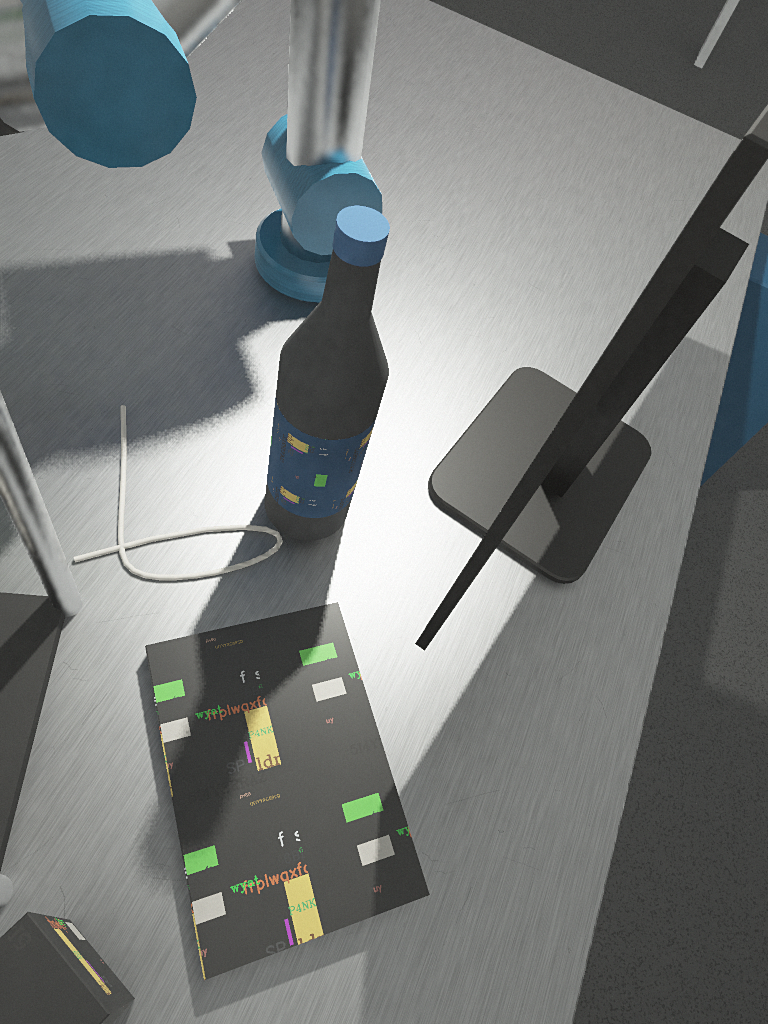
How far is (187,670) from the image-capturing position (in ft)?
1.762

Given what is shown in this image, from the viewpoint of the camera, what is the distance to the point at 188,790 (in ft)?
1.625

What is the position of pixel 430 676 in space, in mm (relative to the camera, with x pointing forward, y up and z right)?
(592, -135, 38)

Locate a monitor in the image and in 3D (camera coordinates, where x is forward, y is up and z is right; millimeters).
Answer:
(539, 401), at (761, 117, 164)

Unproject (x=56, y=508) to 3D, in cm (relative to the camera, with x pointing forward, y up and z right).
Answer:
(60.3, 0.3, -27.4)

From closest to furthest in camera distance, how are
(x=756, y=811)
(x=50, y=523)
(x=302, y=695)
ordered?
(x=50, y=523), (x=302, y=695), (x=756, y=811)

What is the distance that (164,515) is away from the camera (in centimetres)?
61.9

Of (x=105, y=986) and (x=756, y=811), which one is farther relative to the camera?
(x=756, y=811)

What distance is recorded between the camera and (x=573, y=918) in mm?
519

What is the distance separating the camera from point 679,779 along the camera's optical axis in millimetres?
1354

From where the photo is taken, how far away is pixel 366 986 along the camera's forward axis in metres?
0.474

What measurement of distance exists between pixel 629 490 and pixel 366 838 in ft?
1.381

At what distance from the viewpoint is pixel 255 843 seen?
487 millimetres

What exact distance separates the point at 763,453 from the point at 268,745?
1721 millimetres

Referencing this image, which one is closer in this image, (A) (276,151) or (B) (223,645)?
(B) (223,645)

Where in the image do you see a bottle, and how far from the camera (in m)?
[329,388], 0.469 m

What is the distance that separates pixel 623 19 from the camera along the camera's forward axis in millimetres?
2996

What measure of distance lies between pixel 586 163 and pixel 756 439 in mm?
1114

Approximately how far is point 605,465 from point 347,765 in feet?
1.315
